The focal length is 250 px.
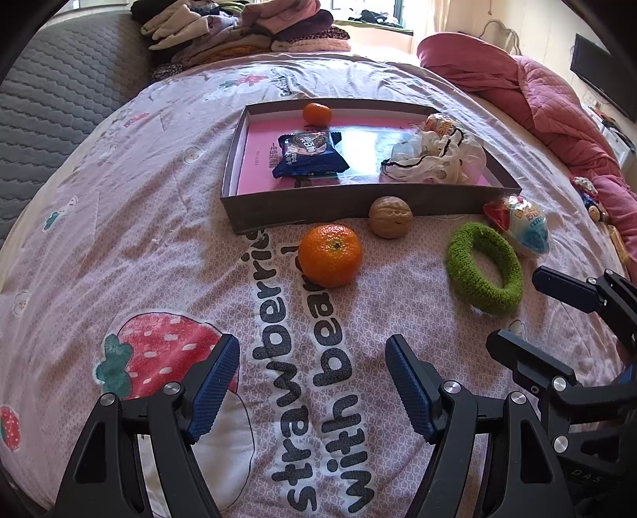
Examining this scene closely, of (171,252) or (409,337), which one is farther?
(171,252)

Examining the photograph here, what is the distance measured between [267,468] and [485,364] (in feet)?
0.49

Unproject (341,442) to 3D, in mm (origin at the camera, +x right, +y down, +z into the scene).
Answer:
(15, 91, 110)

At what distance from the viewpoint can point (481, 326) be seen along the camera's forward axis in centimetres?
13.9

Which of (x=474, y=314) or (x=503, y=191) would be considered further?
(x=503, y=191)

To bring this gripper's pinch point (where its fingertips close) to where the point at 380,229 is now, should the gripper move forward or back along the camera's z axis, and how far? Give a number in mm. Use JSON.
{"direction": "forward", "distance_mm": 42}

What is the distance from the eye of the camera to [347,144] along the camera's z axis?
25.8 centimetres

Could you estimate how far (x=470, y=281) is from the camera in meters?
0.14

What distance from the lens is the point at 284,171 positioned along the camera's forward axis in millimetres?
207

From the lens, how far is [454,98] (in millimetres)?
437

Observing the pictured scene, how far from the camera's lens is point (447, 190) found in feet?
0.59

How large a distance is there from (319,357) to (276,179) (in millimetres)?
166

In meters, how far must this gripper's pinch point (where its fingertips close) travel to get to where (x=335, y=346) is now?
0.01

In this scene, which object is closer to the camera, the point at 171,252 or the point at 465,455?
the point at 465,455

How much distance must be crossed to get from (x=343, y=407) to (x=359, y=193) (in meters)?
0.14

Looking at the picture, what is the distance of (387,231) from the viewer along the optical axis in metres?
0.17

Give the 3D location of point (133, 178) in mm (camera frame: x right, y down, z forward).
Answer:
(-230, -121, 232)

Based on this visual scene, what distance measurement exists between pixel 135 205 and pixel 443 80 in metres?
0.78

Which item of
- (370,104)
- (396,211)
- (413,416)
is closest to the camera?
(413,416)

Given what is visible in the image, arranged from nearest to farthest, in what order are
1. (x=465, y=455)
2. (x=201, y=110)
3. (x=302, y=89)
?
(x=465, y=455) → (x=201, y=110) → (x=302, y=89)

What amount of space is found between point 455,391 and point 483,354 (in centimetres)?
9.0

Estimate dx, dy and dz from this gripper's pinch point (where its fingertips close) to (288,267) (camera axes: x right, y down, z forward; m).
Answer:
(-0.018, -0.039, 0.036)

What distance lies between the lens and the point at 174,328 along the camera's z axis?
13.4 cm

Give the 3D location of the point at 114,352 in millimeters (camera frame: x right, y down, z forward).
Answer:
(-138, 54, 121)

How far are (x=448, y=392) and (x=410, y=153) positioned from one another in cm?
21.8

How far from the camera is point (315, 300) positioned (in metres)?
0.15

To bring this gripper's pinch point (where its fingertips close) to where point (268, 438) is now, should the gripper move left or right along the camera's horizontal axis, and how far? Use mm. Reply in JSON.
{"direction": "left", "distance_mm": 24}
